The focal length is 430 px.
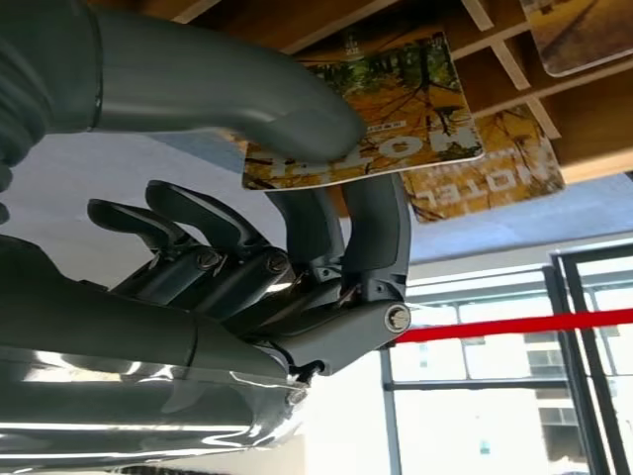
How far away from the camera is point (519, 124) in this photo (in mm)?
152

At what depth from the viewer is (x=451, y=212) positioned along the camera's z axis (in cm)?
17.1

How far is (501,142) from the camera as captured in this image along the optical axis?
0.512 feet

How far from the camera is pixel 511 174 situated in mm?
157

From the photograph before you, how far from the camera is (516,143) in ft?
0.51

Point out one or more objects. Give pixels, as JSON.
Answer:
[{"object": "yellow autumn-picture hotel card", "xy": [398, 110]}]

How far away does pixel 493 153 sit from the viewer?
0.518 feet
